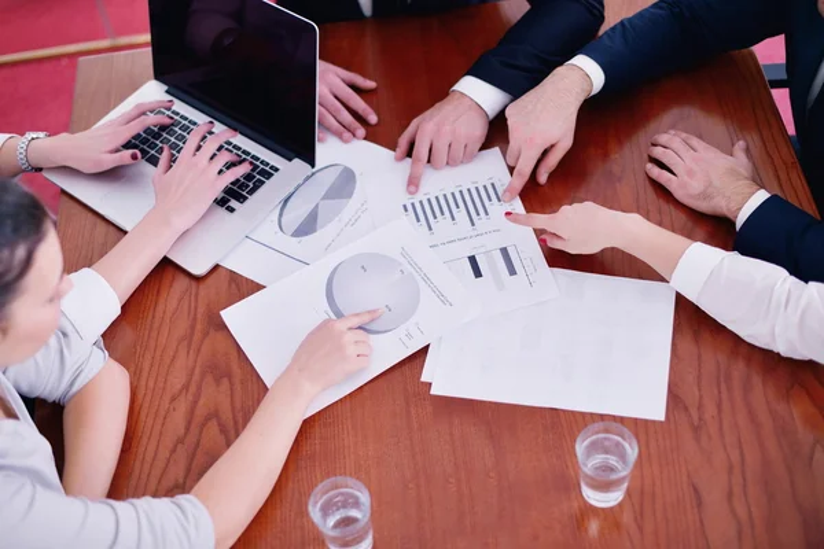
| 3D distance between the laptop keyboard near [179, 140] and the glass of water near [606, 461] (metres) | 0.76 |
| the laptop keyboard z-depth (metres) | 1.71 |
| camera range to point [144, 142] (metres) | 1.72 |
| point [729, 430] observed depth (metres) | 1.36 |
| the glass of water near [606, 461] distance from viewpoint (metres) | 1.34 |
| lens-to-white paper near [353, 291] distance (metres) | 1.51 |
